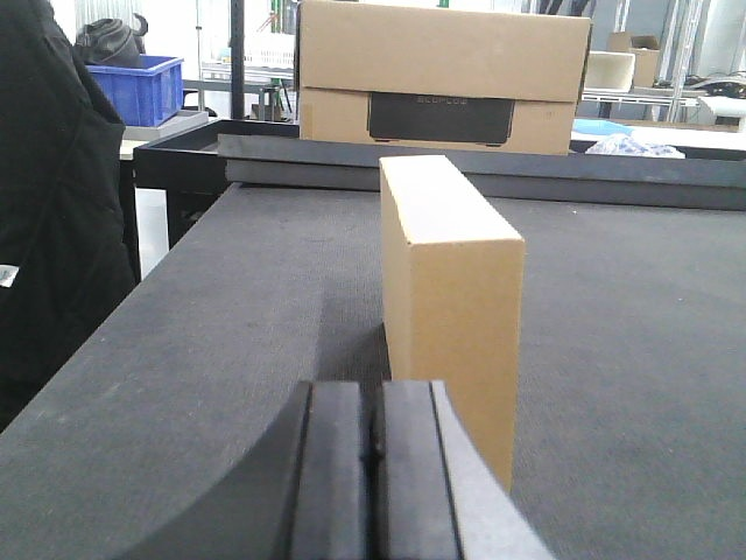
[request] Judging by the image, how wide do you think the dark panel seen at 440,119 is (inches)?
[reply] 2.7 in
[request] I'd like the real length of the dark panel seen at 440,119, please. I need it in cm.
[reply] 23.2 cm
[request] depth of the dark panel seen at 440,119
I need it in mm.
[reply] 933 mm
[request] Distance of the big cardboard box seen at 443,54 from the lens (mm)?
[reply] 892 mm
